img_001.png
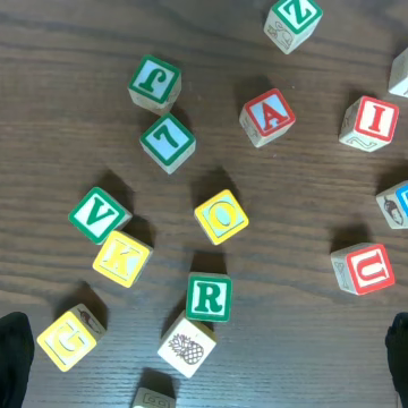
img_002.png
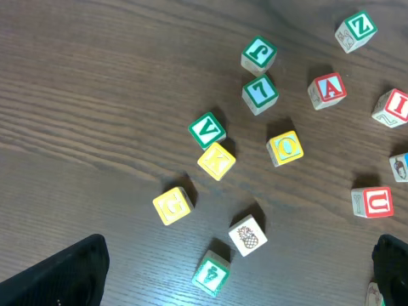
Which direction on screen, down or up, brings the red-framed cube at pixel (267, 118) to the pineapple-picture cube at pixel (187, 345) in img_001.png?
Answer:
down
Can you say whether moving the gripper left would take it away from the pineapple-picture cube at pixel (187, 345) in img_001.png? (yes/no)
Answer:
No.
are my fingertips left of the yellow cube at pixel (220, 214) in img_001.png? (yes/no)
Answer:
Yes.
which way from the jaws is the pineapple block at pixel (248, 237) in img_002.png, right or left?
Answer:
right
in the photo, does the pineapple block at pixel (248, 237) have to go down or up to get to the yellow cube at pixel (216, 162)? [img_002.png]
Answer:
up
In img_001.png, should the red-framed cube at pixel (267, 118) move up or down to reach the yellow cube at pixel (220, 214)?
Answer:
down
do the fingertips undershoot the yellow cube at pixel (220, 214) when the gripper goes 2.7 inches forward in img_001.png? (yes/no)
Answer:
Yes.
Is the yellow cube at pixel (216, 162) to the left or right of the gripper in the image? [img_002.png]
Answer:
left
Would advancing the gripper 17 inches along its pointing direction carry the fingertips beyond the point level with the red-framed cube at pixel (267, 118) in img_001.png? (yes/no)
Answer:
Yes.
